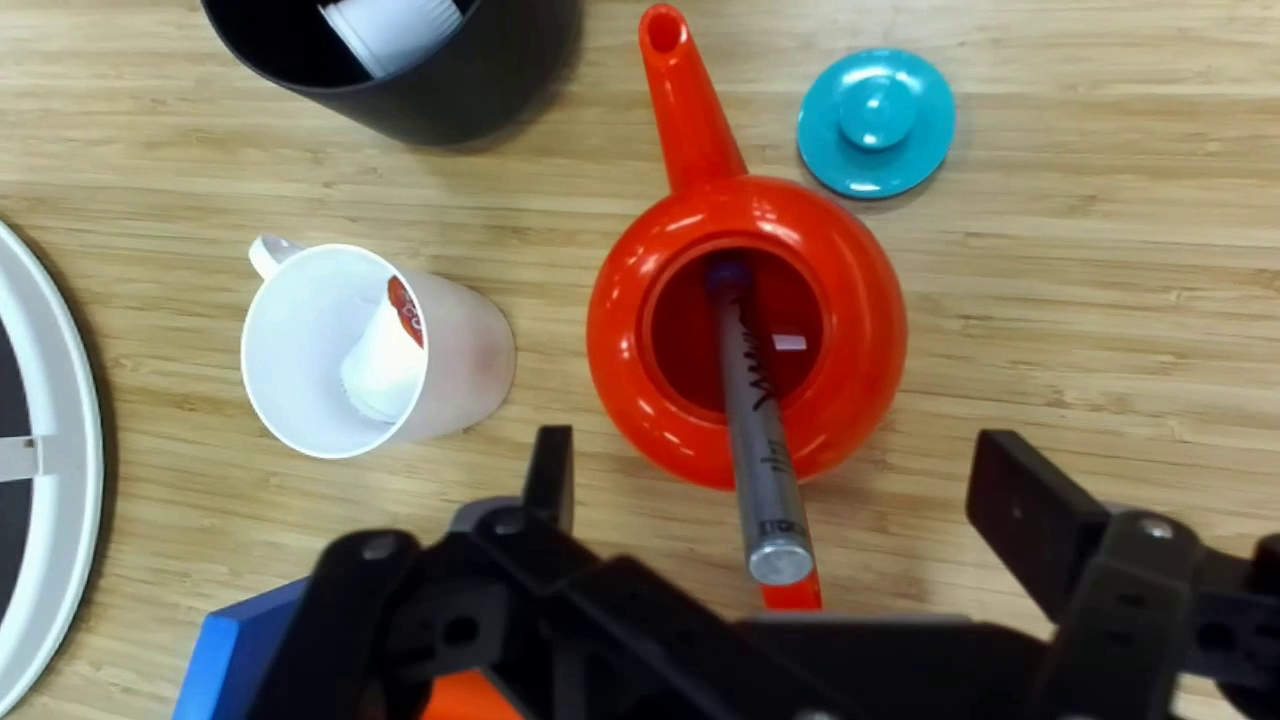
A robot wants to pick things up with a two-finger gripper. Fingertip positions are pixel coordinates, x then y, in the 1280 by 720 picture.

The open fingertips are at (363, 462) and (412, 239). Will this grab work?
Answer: Yes

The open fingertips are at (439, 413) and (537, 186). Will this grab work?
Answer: No

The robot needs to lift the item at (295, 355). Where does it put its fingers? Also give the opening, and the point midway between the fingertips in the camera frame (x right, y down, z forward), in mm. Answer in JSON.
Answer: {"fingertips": [[409, 467], [422, 245]], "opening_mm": 90, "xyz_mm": [-91, -3, 297]}

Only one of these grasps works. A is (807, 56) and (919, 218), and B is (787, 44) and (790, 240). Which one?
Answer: A

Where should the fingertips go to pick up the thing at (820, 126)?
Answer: [[864, 31], [879, 230]]

